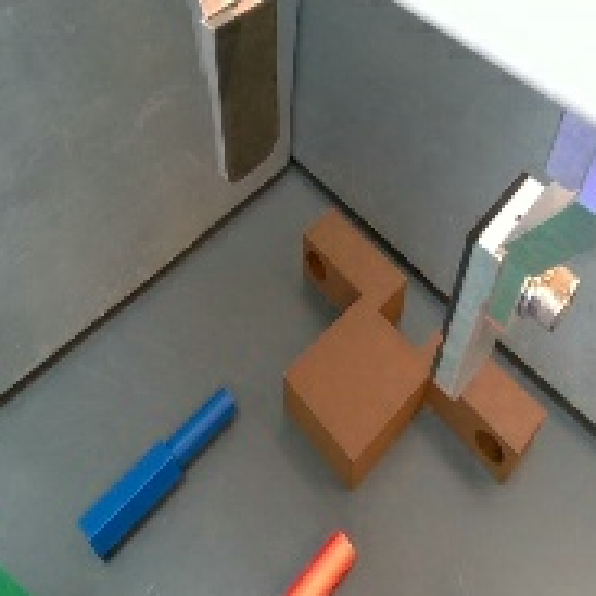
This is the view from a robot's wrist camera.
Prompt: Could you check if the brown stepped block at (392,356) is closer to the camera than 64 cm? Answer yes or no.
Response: Yes.

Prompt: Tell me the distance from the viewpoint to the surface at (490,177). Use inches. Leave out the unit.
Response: 12.3

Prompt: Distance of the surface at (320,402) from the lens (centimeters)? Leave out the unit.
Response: 29.2

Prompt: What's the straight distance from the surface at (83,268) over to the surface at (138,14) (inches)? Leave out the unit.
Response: 5.4

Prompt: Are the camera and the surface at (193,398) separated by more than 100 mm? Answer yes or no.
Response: Yes.

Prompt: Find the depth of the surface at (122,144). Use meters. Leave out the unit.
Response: 0.362

